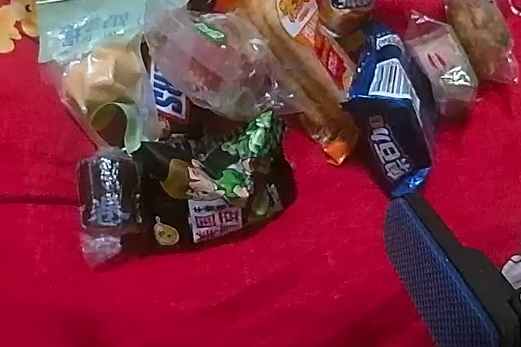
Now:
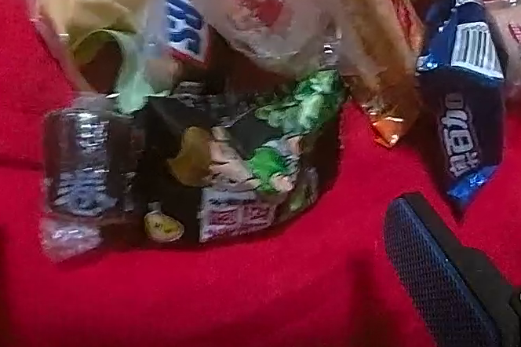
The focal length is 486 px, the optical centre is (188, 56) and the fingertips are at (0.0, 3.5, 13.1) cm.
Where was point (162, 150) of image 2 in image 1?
[156, 177]
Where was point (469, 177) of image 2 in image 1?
[406, 179]
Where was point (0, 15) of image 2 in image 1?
[38, 100]
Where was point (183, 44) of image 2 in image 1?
[168, 107]
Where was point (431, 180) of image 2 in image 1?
[377, 186]
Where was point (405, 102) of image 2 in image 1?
[346, 129]
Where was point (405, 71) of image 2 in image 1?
[338, 105]
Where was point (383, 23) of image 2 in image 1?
[312, 73]
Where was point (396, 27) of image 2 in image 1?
[325, 74]
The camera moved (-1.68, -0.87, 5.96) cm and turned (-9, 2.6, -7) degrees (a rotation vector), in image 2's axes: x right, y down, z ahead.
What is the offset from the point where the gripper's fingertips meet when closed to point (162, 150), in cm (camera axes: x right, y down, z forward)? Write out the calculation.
Match in image 1: (156, 177)
Lens distortion: small
With the camera's turn undone = (156, 177) rotated by (9, -2.6, 7) degrees = (125, 93)
Disparity in y = 93 - 150 = -57 px
Pixels from centre = 93 - 56 = 37 px
Depth = (focal length · move down - pixels from centre · move ahead) / disparity = (486 · (-0.87) - 37 · 5.96) / (-57) = (-422.82 - 220.52) / (-57) = -643.34 / (-57) = 11.3 cm
Right of the camera = (x - centre x) · depth / focal length = (162 - 188) · 11.3 / 486 = -0.6 cm
Down from the camera = (y - centre y) · depth / focal length = (150 - 56) · 11.3 / 486 = 2.2 cm
From the fingertips = (right, down, depth) - fingertips = (-0.6, 2.2, 11.3) - (0.0, 3.5, 13.1) = (-0.6, -1.3, -1.8) cm
Would the fingertips close on that exact spot? maybe
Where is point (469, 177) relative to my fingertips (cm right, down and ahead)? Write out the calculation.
Match in image 1: (406, 179)
Lens distortion: too large to triangulate
Depth ≈ 15.0 cm
Right of the camera ≈ 10.1 cm
Down from the camera ≈ 4.4 cm
From the fingertips = (right, down, depth) - fingertips = (10.1, 4.4, 15.0) - (0.0, 3.5, 13.1) = (10.1, 0.9, 1.9) cm
Would the fingertips close on that exact spot? no
